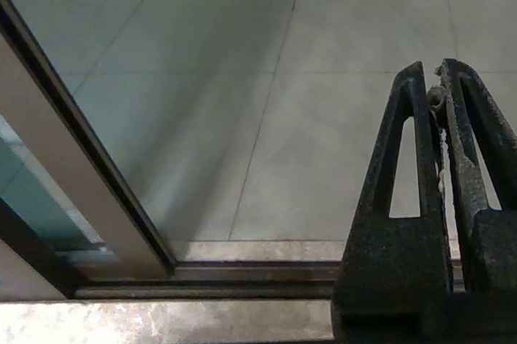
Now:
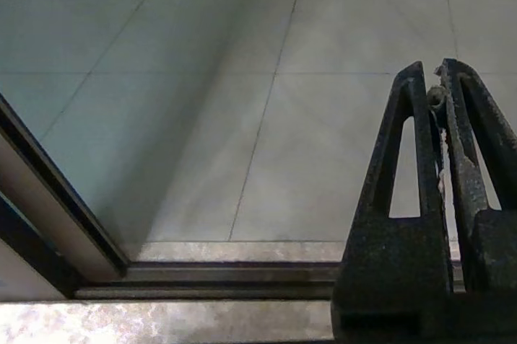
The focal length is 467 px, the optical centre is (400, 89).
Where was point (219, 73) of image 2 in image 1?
[219, 72]
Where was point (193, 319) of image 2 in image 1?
[192, 318]
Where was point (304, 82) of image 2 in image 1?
[303, 81]
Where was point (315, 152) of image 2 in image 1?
[315, 151]
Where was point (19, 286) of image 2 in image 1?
[19, 286]
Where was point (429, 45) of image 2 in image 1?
[429, 44]
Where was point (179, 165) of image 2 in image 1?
[179, 165]
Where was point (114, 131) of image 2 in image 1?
[114, 131]
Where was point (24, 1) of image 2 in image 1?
[23, 1]
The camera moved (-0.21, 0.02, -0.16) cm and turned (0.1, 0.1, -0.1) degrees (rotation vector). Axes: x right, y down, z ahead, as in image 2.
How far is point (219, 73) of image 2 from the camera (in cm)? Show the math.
In image 1: (219, 72)
Lens distortion: small
With the camera's turn undone = (219, 72) rotated by (-0.1, -0.1, 0.1) degrees = (218, 72)
Disparity in x = 218 − 219 = -1 px, too small to triangulate
Depth by eye ≈ 139.0 cm
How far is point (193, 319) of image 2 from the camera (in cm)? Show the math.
In image 1: (192, 318)
Lens distortion: small
With the camera's turn undone = (192, 318) rotated by (-0.1, -0.1, 0.1) degrees = (190, 319)
Disparity in x = 190 − 193 = -3 px, too small to triangulate
Depth by eye ≈ 96.8 cm
